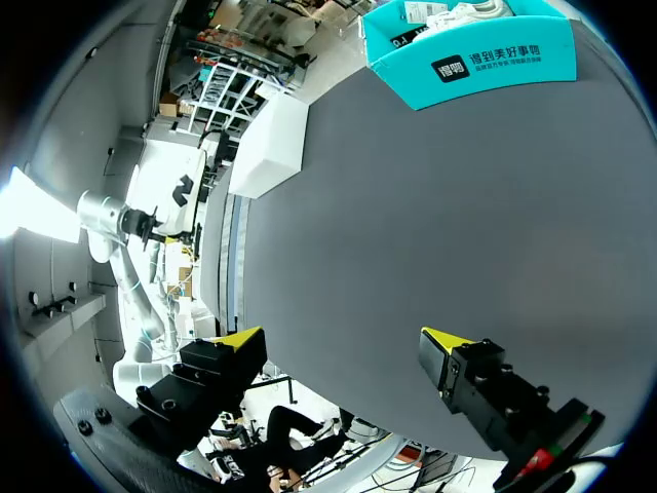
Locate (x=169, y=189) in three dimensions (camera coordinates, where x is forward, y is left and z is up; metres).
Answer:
(0.454, 0.499, 0.183)

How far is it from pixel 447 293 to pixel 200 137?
5.33m

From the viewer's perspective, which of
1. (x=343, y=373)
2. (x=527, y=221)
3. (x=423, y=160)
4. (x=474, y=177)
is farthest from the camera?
(x=343, y=373)

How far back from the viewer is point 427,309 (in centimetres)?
33.7

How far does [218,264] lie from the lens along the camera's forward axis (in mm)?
1452

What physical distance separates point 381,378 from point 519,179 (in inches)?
17.43

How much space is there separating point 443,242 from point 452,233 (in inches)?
0.82

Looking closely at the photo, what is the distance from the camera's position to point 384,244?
0.41 m

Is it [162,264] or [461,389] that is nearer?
[461,389]

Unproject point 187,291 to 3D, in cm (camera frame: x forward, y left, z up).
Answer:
(355.1, 320.3, -78.8)

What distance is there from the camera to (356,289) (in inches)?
17.88

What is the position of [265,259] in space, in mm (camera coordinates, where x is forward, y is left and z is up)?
(794, 299, -25)

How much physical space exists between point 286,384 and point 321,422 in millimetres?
726

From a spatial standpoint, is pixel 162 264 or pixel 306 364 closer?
pixel 306 364

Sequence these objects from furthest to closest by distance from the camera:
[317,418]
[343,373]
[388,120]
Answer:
[317,418] > [343,373] > [388,120]

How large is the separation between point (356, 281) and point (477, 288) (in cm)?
24.9

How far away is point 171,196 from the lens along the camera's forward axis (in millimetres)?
453

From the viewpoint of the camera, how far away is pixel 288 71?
250.2cm

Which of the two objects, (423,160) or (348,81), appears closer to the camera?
(423,160)

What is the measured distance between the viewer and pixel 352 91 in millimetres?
518

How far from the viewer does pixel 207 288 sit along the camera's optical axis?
1766mm

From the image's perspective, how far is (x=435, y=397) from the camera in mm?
295

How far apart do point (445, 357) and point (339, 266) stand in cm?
42.0
